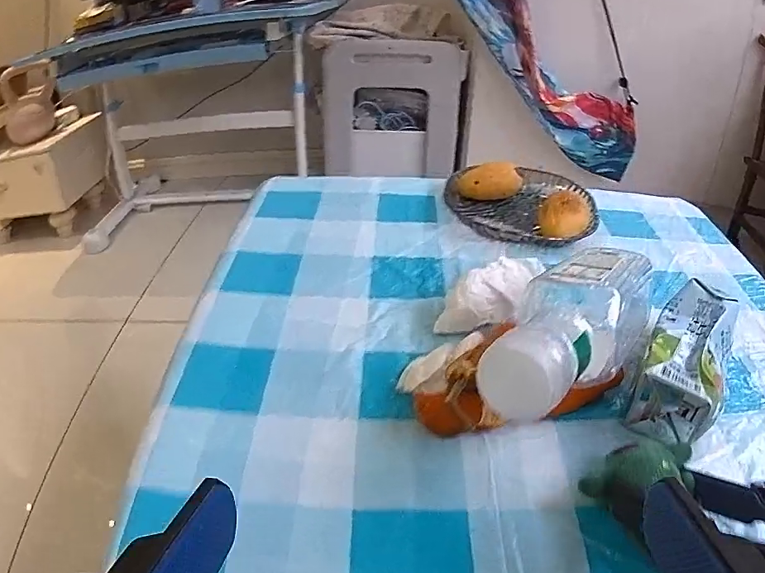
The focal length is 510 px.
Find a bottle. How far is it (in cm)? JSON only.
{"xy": [585, 312], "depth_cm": 25.2}
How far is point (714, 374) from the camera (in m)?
0.267
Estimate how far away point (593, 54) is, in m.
1.132
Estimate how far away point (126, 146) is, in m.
1.365
